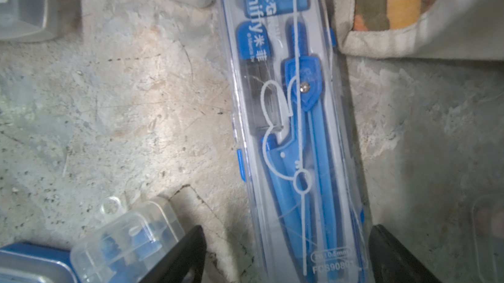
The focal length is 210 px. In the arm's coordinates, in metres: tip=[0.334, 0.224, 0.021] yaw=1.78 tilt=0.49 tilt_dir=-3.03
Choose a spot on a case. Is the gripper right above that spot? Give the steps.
Case: pixel (298, 172)
Spot straight below the gripper: (283, 234)
Offset right in the image ~ 0.007 m
Offset up in the image ~ 0.027 m
Image right, in the arm's axes = (cos(yaw), sin(yaw)) = (cos(1.78), sin(1.78)) = (-0.208, 0.978)
Image up, in the arm's axes = (-sin(yaw), cos(yaw)) = (-0.978, -0.208)
Move = offset right * image right + offset up * image up = 0.007 * (-0.208, 0.978) + 0.027 * (-0.978, -0.208) = (-0.028, 0.001) m
Goal = tip + move = (0.334, 0.224) + (-0.028, 0.001) = (0.306, 0.225) m
Length of the move = sqrt((-0.028)**2 + 0.001**2) = 0.028 m
Lined up (within 0.02 m)? 0.028 >= 0.02, so no
